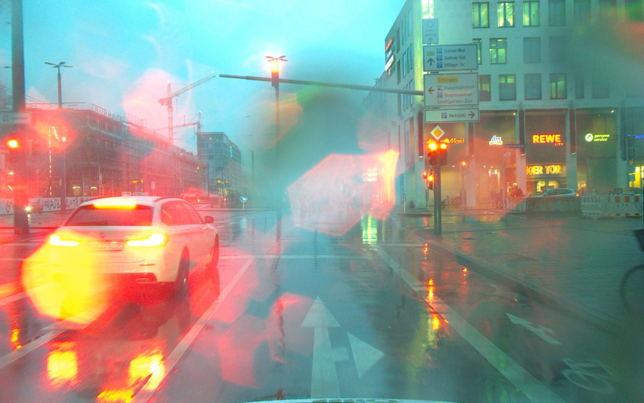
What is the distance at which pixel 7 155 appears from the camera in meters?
19.4

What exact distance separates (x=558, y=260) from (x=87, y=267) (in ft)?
29.5

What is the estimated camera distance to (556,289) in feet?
27.1

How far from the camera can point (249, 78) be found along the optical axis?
2021 centimetres

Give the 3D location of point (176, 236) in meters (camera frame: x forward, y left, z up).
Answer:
(8.25, 2.29, -0.56)

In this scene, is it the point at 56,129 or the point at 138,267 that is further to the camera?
the point at 56,129

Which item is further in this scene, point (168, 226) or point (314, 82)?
point (314, 82)

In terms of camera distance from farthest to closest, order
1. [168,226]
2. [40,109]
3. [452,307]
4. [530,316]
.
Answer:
[40,109] > [168,226] > [452,307] > [530,316]

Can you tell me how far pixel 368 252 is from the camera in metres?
66.6

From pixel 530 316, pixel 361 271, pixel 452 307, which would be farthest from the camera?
pixel 361 271

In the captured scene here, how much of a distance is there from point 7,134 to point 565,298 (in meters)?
19.4

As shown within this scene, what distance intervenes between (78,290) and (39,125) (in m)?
14.4

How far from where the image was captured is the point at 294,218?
49.5 meters

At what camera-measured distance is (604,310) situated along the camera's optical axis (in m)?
6.88

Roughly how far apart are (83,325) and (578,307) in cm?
666

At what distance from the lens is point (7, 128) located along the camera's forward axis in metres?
19.5

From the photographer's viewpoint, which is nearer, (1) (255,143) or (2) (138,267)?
(2) (138,267)

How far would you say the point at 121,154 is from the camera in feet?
25.4

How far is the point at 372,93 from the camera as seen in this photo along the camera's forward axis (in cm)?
2068

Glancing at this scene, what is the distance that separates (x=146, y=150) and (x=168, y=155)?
31cm

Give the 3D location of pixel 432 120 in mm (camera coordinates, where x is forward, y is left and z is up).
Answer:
(20301, -3958, 2778)

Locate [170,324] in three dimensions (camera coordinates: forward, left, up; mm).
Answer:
(7708, 2238, -1708)

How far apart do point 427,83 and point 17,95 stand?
1492 centimetres
